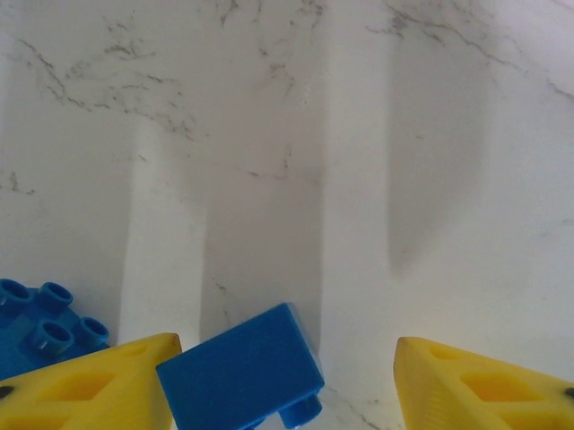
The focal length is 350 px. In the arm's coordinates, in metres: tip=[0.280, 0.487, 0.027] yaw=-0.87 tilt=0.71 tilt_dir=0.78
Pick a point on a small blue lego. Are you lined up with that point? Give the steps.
Small blue lego: at (242, 363)
Going straight down, the gripper lands at: (289, 354)
Gap right in the image: about -0.009 m
Gap up in the image: about 0.000 m
Image right, in the arm's axes = (cos(yaw), sin(yaw)) = (cos(-0.87), sin(-0.87)) = (0.645, -0.764)
Image up, in the arm's axes = (-sin(yaw), cos(yaw)) = (0.764, 0.645)
Move = gap right * image right + gap up * image up = -0.009 * (0.645, -0.764) + 0.000 * (0.764, 0.645) = (-0.006, 0.007) m
Goal = tip + move = (0.280, 0.487) + (-0.006, 0.007) = (0.274, 0.494) m
Distance to move = sqrt((-0.006)^2 + 0.007^2) = 0.009 m
Lined up (within 0.02 m)? 0.009 < 0.02, so yes
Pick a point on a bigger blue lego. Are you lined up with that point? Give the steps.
Bigger blue lego: at (35, 327)
Going straight down, the gripper lands at: (289, 354)
Gap right in the image: about -0.060 m
Gap up in the image: about 0.006 m
Image right, in the arm's axes = (cos(yaw), sin(yaw)) = (cos(-0.87), sin(-0.87)) = (0.645, -0.764)
Image up, in the arm's axes = (-sin(yaw), cos(yaw)) = (0.764, 0.645)
Move = gap right * image right + gap up * image up = -0.060 * (0.645, -0.764) + 0.006 * (0.764, 0.645) = (-0.034, 0.050) m
Goal = tip + move = (0.280, 0.487) + (-0.034, 0.050) = (0.246, 0.537) m
Distance to move = sqrt((-0.034)^2 + 0.050^2) = 0.060 m
Lined up (within 0.02 m)? 0.060 >= 0.02, so no
